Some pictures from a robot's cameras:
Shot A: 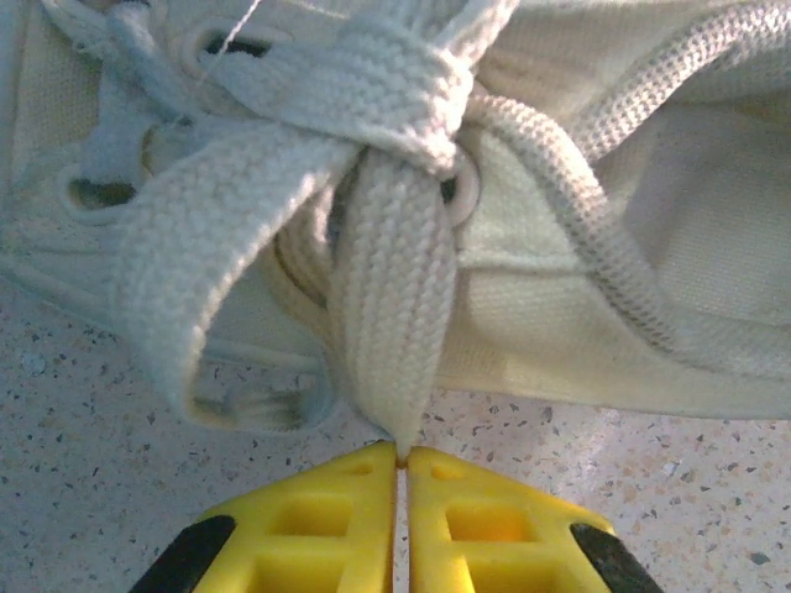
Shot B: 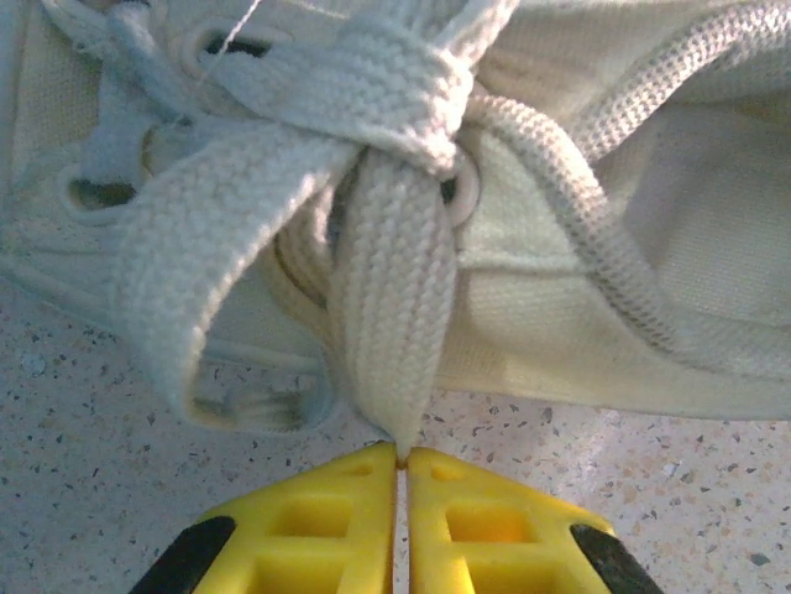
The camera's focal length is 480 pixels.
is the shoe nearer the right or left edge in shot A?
Right
